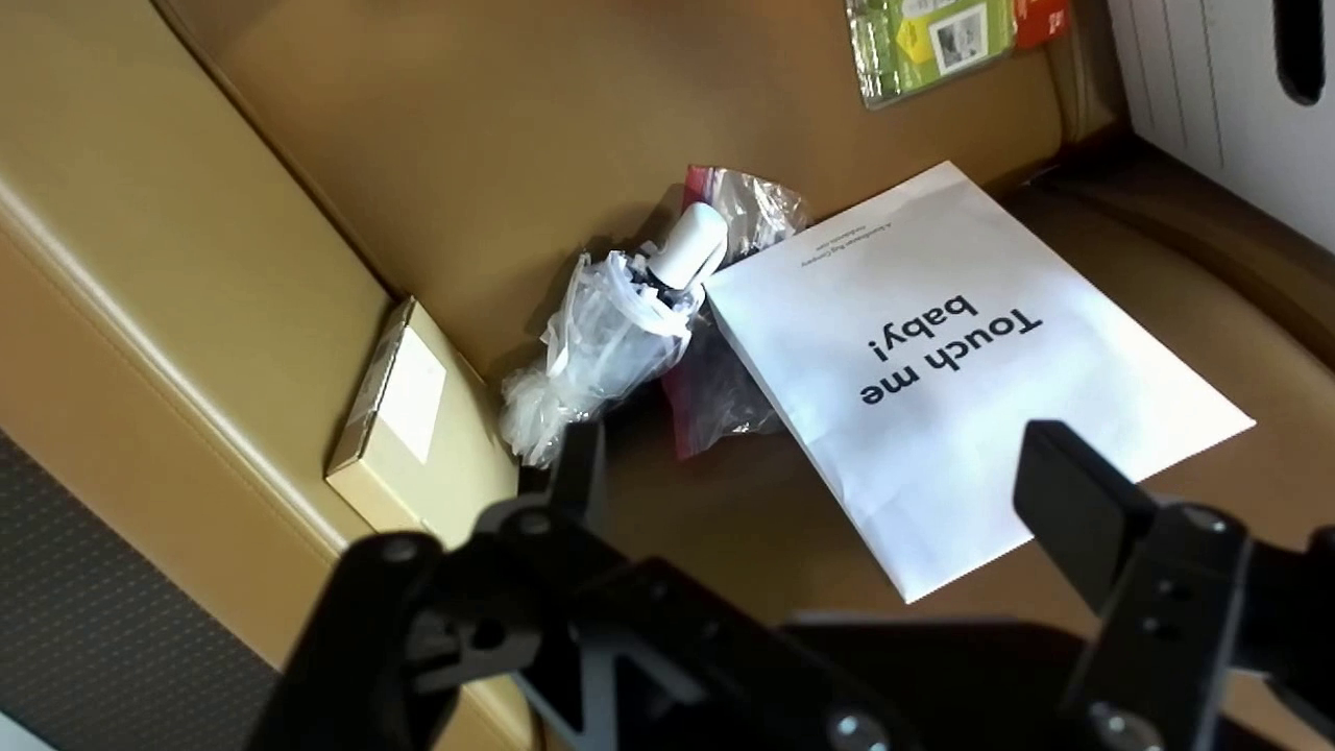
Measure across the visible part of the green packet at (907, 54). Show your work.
Real span ≈ 11.4 cm
Opposite edges: (854, 54), (1003, 54)
Span in pixels = 1003 - 854 = 149 px
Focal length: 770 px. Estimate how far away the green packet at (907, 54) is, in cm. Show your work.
Depth = focal length * real span / span in pixels = 770 * 11.4 / 149 = 58.9 cm
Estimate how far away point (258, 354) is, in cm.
46.6
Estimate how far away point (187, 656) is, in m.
1.539
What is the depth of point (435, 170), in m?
0.586
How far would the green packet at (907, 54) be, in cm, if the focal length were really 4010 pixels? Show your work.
Depth = focal length * real span / span in pixels = 4010 * 11.4 / 149 = 306.8 cm
